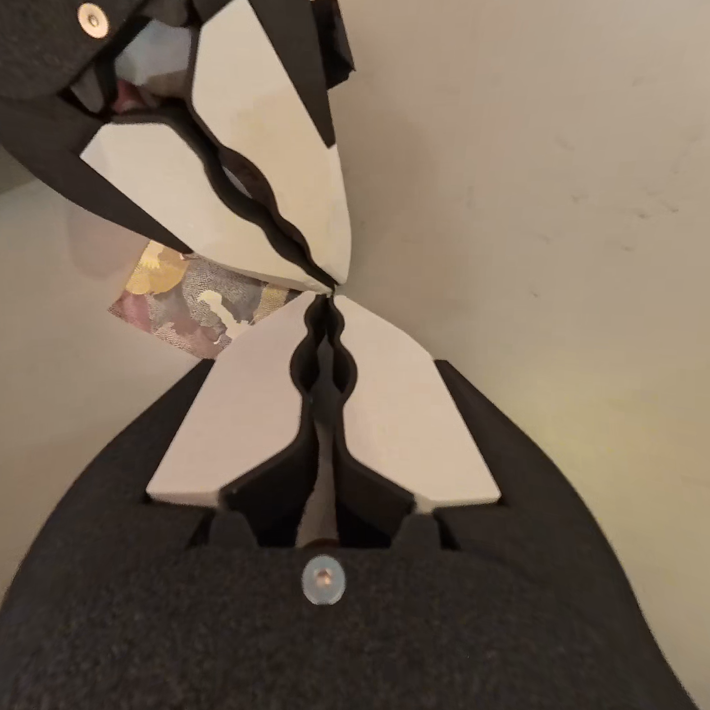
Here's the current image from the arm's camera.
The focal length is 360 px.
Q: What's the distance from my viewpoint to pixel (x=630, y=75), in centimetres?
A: It's about 14.9 cm away.
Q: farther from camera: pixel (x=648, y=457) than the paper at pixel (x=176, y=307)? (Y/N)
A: N
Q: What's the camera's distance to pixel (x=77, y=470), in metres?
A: About 0.159 m.
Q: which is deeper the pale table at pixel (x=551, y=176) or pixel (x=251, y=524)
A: The pale table at pixel (x=551, y=176) is deeper.
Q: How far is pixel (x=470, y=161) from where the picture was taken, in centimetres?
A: Maybe 15.3 cm.
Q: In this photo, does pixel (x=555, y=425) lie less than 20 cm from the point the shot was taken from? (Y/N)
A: Y
